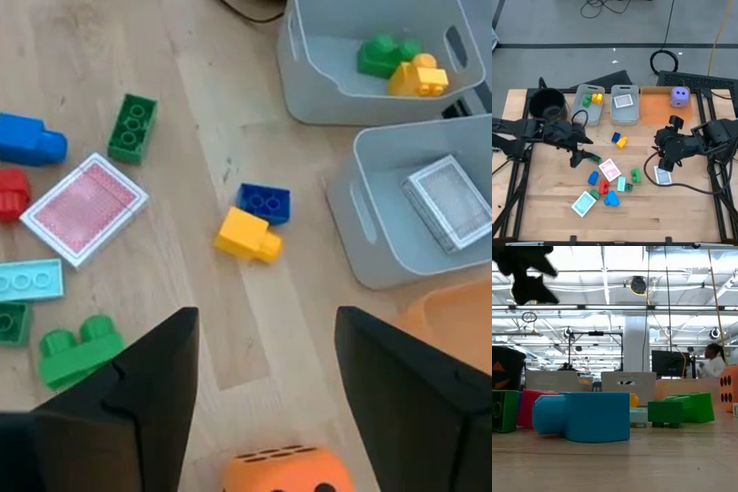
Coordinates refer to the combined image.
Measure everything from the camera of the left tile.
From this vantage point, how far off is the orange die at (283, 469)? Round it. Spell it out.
eleven inches
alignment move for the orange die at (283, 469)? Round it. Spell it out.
right: one inch / down: seven inches
